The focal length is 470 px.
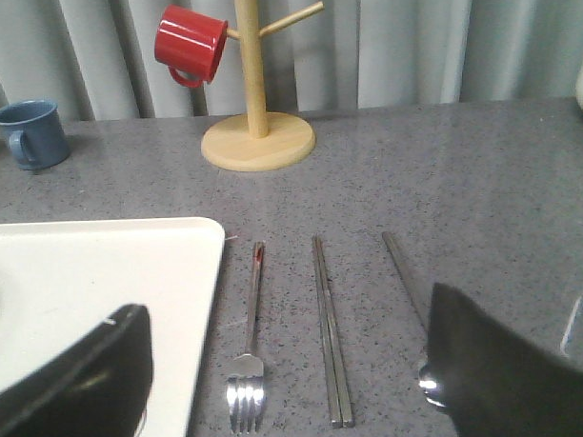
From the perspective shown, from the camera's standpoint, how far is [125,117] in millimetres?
704

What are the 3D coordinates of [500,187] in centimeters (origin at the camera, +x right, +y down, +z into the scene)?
(22.2, -3.4, 50.5)

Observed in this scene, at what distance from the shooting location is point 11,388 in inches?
3.10

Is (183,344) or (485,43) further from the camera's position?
(485,43)

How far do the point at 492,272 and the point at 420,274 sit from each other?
0.06 meters

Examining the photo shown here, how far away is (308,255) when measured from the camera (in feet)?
1.41

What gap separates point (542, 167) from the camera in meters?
0.53

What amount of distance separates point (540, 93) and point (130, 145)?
594mm

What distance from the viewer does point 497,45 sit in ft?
2.16

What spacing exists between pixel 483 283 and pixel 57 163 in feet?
1.69

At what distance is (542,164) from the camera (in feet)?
1.76

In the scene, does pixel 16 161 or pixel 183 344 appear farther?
pixel 16 161

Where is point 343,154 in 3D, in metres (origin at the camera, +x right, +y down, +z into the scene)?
(0.064, -0.079, 0.578)

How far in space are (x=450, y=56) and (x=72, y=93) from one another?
0.55 metres

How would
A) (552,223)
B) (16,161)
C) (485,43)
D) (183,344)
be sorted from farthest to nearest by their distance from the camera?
(485,43) > (16,161) > (552,223) > (183,344)

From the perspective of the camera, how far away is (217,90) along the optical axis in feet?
2.26

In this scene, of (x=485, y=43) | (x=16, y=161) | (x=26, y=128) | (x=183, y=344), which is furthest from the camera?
(x=485, y=43)

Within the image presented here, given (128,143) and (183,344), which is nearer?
(183,344)

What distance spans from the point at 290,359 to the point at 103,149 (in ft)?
1.37

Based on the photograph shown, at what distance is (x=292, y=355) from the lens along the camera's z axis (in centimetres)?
34.4

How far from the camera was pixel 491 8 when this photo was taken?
0.63 m

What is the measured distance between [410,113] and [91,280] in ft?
1.54

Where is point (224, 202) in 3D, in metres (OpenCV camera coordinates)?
(-0.073, -0.018, 0.506)
